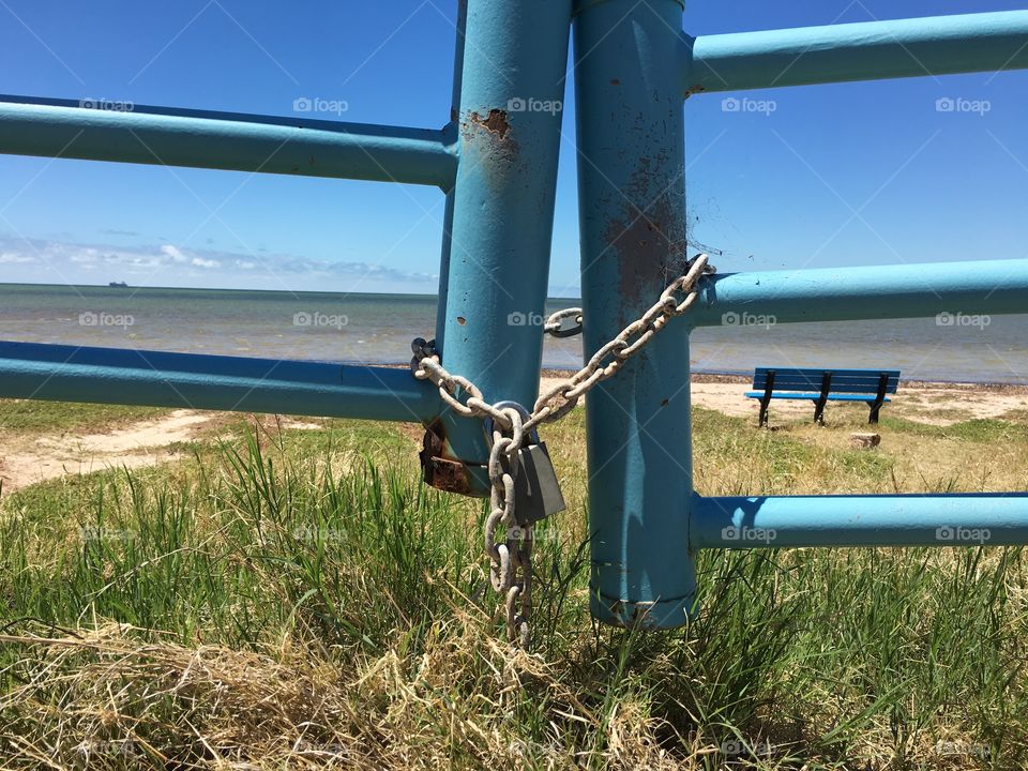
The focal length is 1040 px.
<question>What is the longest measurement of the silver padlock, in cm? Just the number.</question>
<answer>8.4</answer>
